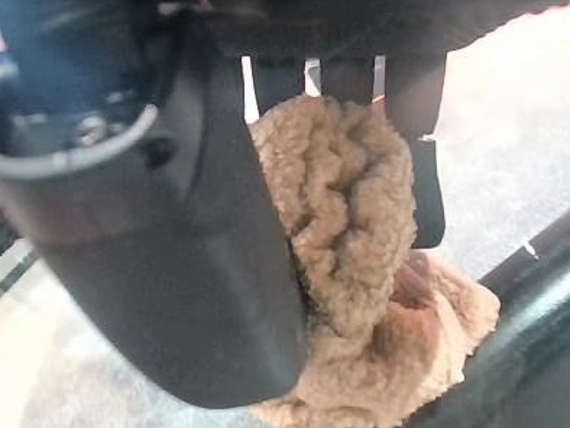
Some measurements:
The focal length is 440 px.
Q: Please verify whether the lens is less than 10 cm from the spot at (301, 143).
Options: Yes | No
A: Yes
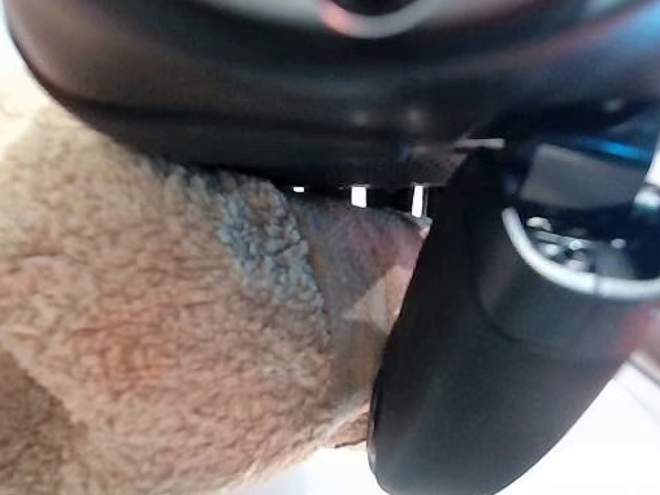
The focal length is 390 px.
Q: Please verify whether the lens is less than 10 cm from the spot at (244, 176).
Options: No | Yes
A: Yes
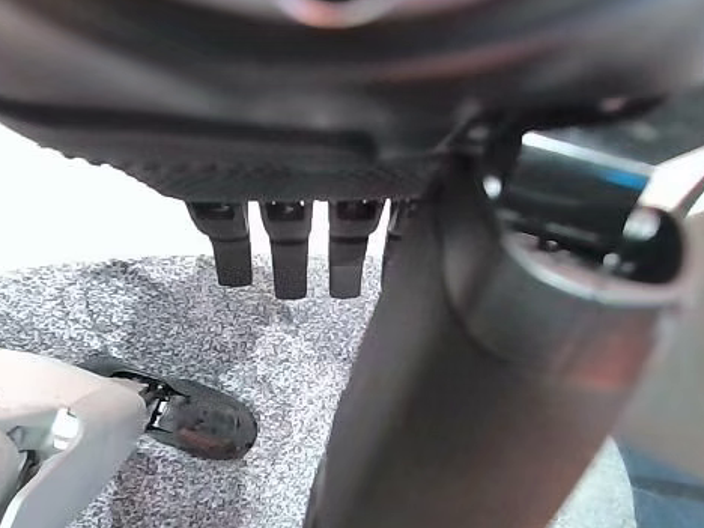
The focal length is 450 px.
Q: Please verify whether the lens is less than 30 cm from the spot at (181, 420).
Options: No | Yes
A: No
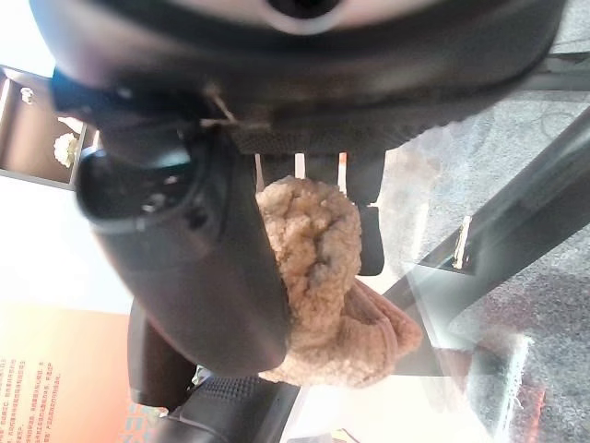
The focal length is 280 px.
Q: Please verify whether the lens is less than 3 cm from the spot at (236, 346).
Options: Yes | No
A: No
